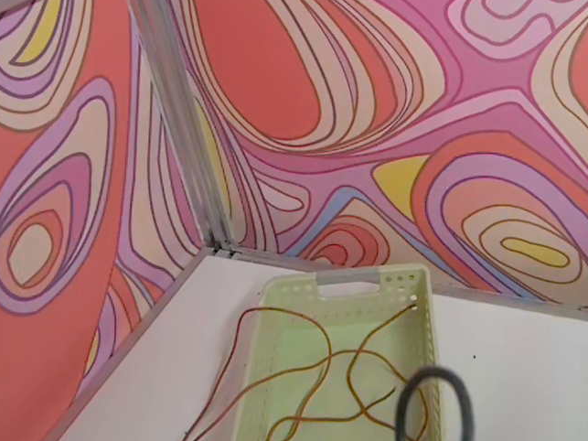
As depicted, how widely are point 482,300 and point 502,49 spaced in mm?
371

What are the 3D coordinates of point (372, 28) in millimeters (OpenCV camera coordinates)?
(98, -218, 724)

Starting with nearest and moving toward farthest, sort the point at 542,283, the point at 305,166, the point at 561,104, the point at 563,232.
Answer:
the point at 561,104, the point at 563,232, the point at 542,283, the point at 305,166

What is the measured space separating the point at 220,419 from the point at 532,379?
0.374m

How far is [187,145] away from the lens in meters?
0.971

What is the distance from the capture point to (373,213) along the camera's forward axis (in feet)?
2.954

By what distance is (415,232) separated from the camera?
0.885m

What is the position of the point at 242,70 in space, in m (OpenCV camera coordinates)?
(-0.062, -0.194, 0.860)

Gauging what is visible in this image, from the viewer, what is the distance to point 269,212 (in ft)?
3.296

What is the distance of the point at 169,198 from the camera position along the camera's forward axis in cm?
98.6

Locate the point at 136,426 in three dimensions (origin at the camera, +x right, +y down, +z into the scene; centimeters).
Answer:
(-17.2, 22.2, 80.2)

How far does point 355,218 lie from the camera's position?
924 millimetres

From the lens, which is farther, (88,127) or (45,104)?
(88,127)

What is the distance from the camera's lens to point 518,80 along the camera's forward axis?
2.194ft

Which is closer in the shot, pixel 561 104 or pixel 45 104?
pixel 561 104

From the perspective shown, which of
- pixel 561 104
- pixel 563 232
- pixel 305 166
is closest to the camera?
pixel 561 104

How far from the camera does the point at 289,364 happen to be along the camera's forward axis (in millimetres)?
810

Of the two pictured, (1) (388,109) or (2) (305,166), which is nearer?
(1) (388,109)

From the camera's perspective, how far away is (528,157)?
28.45 inches

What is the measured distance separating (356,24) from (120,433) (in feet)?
1.742

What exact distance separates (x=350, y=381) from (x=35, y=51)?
1.674 feet

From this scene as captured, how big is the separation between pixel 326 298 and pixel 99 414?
29.8cm

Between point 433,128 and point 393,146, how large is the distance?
0.221ft
